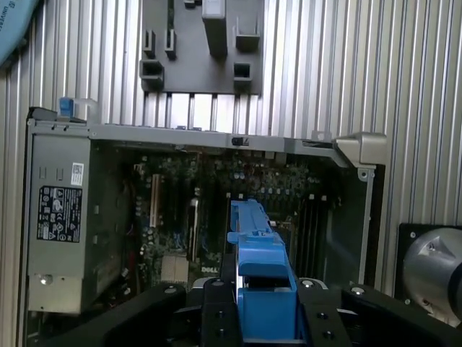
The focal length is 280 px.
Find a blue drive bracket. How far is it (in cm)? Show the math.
Pixel: (267, 309)
Endpoints: (237, 273), (290, 265)
Apparent size = √((290 − 237)² + (273 − 265)²) = 54 px
Real size ≈ 2.0 cm
Distance = focal length × real size / apparent size = 280 × 2.0 / 54 = 10.4 cm
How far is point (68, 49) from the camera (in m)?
0.48
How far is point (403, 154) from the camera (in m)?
0.49
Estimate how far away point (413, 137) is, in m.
0.49
